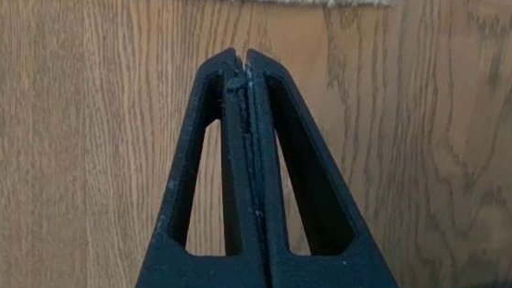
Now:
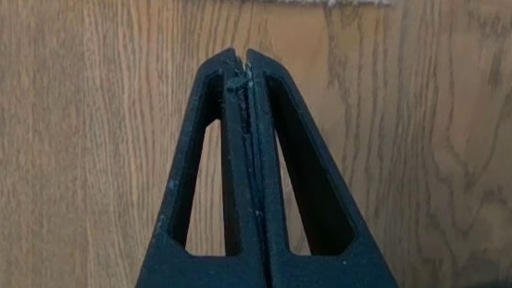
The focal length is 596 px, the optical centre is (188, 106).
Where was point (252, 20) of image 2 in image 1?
[251, 21]
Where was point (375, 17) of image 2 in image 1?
[374, 18]
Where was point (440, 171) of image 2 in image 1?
[439, 172]
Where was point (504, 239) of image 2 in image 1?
[503, 240]
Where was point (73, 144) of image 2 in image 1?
[73, 145]
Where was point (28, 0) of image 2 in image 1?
[28, 1]
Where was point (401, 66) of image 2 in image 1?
[400, 67]
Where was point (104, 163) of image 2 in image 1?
[103, 164]
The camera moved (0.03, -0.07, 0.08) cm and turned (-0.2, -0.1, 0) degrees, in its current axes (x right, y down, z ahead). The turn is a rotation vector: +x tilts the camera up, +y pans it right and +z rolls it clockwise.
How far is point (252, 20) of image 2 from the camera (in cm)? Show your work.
In image 1: (251, 21)
Lens distortion: small
Corrected for the turn = (251, 21) rotated by (0.2, 0.1, 0) degrees = (252, 19)
Disparity in y = 19 − 20 = -1 px, too small to triangulate
Depth by eye ≈ 46.0 cm
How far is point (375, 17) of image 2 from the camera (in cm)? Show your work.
In image 1: (374, 18)
Lens distortion: small
Corrected for the turn = (374, 18) rotated by (0.2, 0.1, 0) degrees = (375, 16)
Disparity in y = 16 − 17 = -1 px, too small to triangulate
Depth by eye ≈ 45.4 cm
